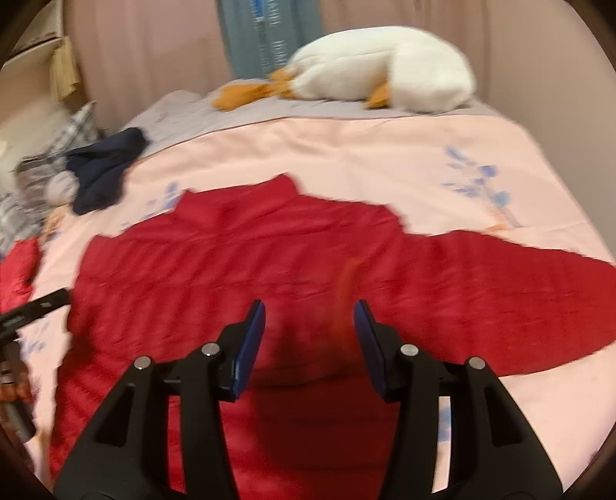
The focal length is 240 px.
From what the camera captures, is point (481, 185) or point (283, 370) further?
point (481, 185)

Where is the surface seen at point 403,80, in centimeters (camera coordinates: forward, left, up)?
(36.1, -18.8, 32.8)

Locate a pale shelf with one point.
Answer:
(34, 62)

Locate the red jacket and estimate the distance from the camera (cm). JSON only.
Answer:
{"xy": [269, 250], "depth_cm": 21.6}

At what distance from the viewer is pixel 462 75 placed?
0.351 m

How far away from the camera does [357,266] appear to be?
18.7 cm

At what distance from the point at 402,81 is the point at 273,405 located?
1.743 ft

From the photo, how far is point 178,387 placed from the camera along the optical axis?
6.1 centimetres

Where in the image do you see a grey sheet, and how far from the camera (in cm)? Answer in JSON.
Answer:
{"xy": [246, 114], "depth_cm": 41.9}

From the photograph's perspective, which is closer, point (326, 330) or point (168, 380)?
point (168, 380)

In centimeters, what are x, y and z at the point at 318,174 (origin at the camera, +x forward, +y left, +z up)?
(33.8, -1.5, 10.3)

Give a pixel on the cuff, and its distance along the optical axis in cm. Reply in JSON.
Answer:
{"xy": [344, 292], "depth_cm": 17.4}

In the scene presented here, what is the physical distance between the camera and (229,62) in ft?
2.710

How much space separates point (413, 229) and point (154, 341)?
0.907 feet

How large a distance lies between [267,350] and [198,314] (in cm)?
7.1

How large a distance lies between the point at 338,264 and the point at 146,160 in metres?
0.506

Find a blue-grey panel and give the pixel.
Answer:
(269, 34)

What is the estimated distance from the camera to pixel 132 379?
0.053 meters

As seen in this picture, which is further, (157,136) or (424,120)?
(157,136)

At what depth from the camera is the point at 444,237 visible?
200 millimetres

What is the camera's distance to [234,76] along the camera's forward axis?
891mm

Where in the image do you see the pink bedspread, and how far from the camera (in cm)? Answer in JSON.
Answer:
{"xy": [346, 153], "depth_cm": 37.4}

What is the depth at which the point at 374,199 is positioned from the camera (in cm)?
28.6
